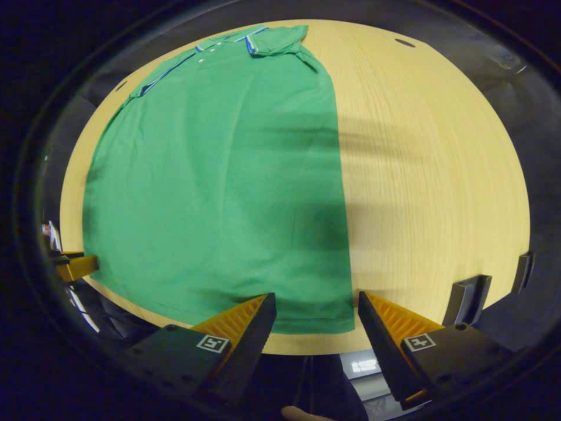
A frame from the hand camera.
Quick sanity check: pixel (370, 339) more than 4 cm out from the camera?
Yes.

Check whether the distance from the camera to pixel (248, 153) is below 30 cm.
Yes.

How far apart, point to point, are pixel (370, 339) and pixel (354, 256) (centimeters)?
6.8 cm.

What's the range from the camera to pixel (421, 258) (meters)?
0.111 m.

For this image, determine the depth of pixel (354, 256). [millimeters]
119 mm.

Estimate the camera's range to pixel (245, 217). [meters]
0.130 m.

